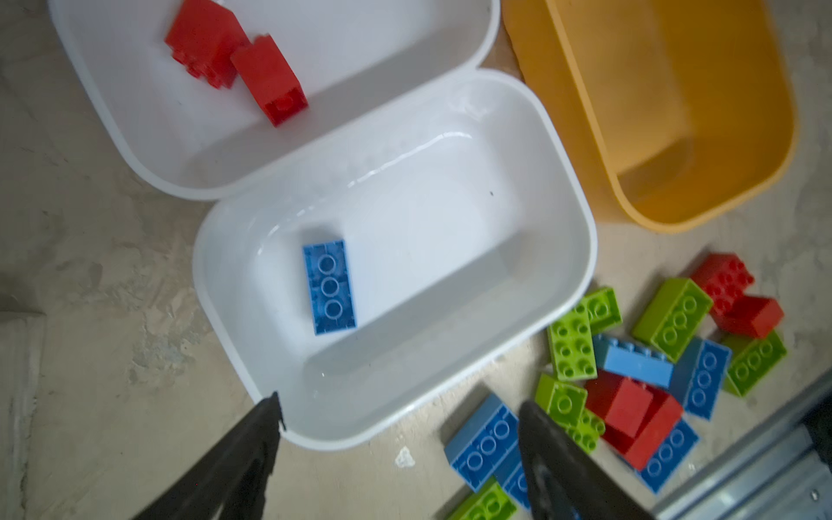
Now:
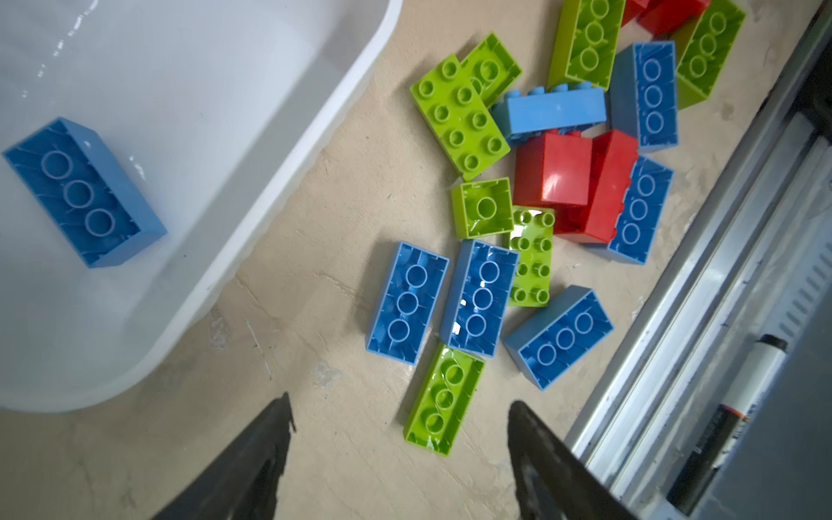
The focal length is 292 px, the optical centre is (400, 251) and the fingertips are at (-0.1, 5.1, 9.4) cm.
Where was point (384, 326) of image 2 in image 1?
[466, 453]
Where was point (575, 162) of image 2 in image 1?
[637, 405]
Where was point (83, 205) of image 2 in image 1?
[329, 294]
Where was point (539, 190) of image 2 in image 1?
[605, 413]
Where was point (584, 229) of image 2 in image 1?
[625, 453]
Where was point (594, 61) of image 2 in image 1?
[673, 338]
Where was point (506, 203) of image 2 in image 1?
[579, 408]
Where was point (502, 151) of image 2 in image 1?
[591, 375]
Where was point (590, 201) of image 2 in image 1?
[636, 436]
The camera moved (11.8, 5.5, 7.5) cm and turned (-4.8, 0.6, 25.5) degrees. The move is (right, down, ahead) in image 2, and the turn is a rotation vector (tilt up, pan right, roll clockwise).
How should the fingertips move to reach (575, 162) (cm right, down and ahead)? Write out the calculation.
In image 1: (637, 405)
Lens distortion: small, but non-square pixels can throw off triangulation
Estimated depth ≈ 17.5 cm
Right of the camera ≈ 10.6 cm
Down from the camera ≈ -5.0 cm
From the fingertips = (right, down, depth) - fingertips = (10.6, -5.0, 17.5) - (-0.1, 5.1, 9.4) = (10.7, -10.1, 8.1) cm
Between the fingers? no
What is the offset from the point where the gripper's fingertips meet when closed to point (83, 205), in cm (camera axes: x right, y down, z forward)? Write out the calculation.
In image 1: (329, 294)
Lens distortion: small
Without the rotation = (329, 294) rotated by (4.8, -0.6, -25.5) degrees = (347, 297)
Disparity in x = 347 - 83 = 264 px
Pixels from centre = 347 - 400 = -53 px
Depth = (focal length · move right - pixels from centre · move ahead) / disparity = (292 · 11.8 - (-53) · 7.5) / 264 = (3445.6 - (-397.5)) / 264 = 3843.1 / 264 = 14.6 cm
Right of the camera = (x - centre x) · depth / focal length = (83 - 400) · 14.6 / 292 = -15.8 cm
Down from the camera = (y - centre y) · depth / focal length = (205 - 251) · 14.6 / 292 = -2.3 cm
From the fingertips = (right, down, depth) - fingertips = (-15.8, -2.3, 14.6) - (-0.1, 5.1, 9.4) = (-15.7, -7.4, 5.2) cm
Between the fingers? no
